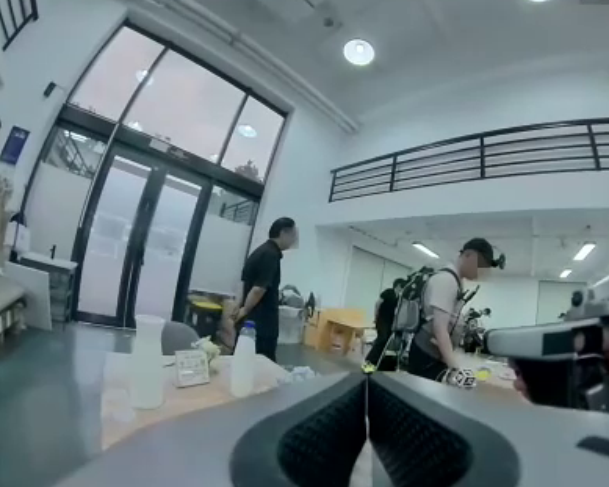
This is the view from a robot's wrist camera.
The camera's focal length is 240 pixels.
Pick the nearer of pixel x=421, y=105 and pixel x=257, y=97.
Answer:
Pixel x=421, y=105
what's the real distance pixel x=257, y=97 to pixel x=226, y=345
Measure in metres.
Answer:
Roughly 4.55 m
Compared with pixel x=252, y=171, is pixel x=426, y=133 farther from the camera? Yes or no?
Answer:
No
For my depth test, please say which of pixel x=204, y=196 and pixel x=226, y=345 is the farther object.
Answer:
Pixel x=204, y=196
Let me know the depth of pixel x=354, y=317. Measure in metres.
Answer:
Roughly 5.27 m
